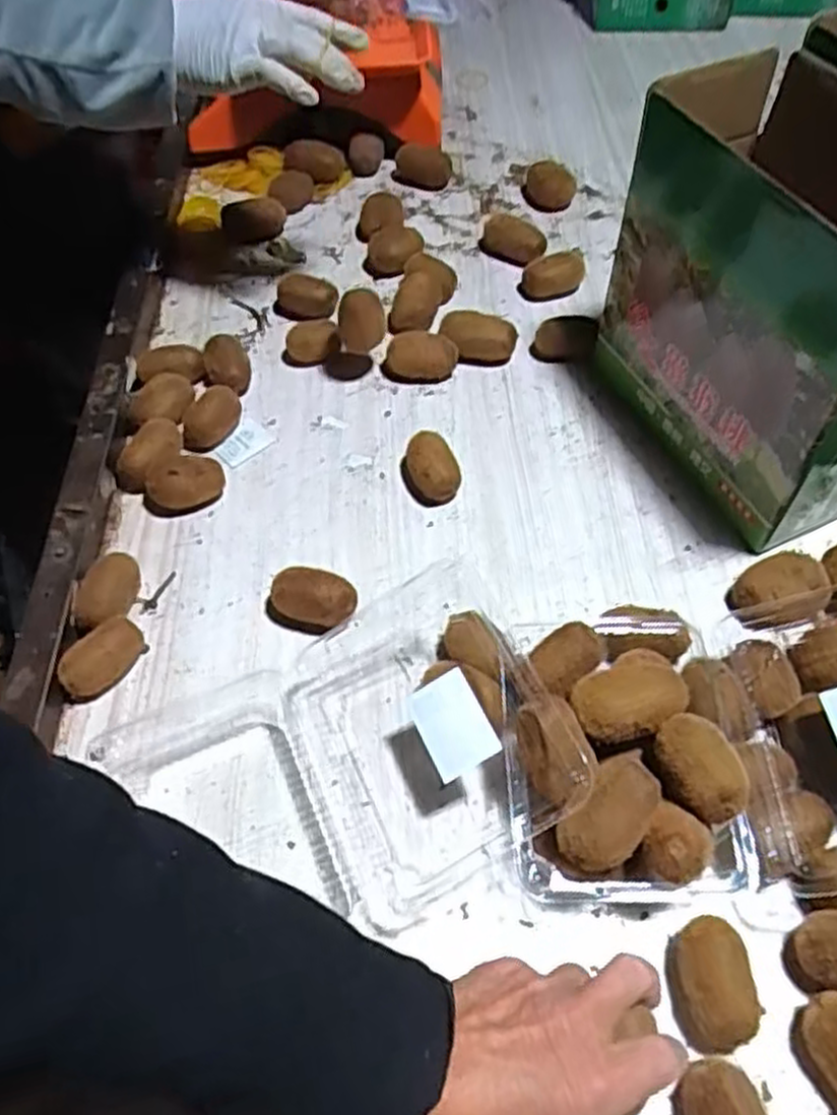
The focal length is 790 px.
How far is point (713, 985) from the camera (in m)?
0.415
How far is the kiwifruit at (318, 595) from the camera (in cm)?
59.4
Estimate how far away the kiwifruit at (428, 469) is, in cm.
66.4
